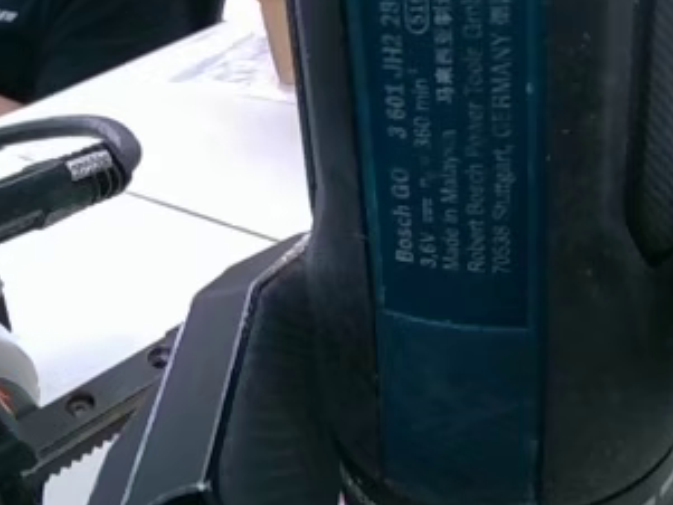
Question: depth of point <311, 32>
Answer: around 6.7 cm

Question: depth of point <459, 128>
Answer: around 6.4 cm

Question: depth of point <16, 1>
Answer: around 93.7 cm

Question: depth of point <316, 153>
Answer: around 7.3 cm

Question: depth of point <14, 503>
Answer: around 15.3 cm

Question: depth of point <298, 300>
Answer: around 8.7 cm

